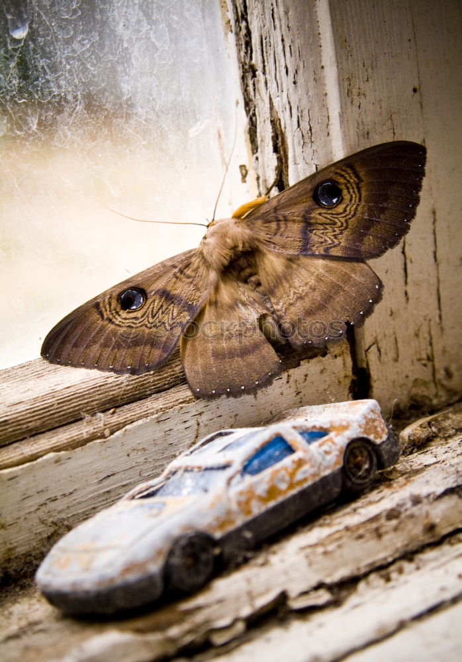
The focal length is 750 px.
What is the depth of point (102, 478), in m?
0.15
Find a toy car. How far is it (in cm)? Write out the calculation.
Pixel: (216, 506)
Opposite edges: (44, 593), (383, 421)
Span in the image = sqrt((383 - 44)^2 + (593 - 421)^2) = 380 px
True span: about 6.3 cm
Distance = focal length * true span / span in the image = 750 * 6.3 / 380 = 12.4 cm
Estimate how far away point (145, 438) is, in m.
0.16
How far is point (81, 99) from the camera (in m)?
0.17
